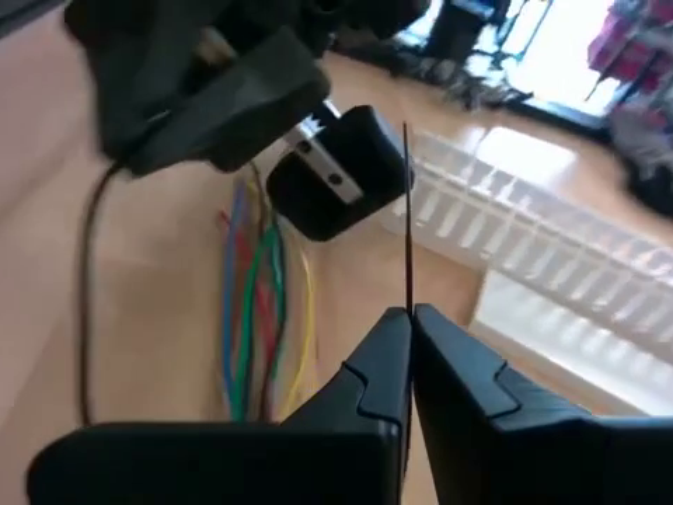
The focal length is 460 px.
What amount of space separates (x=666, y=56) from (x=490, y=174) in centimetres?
396.7

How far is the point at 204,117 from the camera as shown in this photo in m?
0.125

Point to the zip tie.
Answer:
[407,293]

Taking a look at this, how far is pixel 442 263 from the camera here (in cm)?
26.1

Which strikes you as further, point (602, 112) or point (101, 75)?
point (602, 112)

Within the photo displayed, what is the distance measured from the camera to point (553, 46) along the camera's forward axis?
12.995 feet

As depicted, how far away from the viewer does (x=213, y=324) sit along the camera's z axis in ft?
0.599

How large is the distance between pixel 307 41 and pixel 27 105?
16.8 centimetres

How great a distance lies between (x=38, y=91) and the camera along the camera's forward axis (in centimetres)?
26.2

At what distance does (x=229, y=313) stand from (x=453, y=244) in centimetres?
13.7

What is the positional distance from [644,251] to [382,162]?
0.625ft

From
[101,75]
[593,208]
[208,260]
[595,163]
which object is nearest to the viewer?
[101,75]

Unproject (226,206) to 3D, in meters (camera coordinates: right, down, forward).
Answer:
(-0.056, -0.024, 0.239)

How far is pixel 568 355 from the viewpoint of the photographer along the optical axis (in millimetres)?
227

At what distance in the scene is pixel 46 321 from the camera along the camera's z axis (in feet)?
0.533

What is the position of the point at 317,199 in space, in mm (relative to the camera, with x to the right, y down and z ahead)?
(-8, -24, 207)

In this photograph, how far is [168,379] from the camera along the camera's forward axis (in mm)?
161

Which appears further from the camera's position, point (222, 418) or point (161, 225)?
point (161, 225)
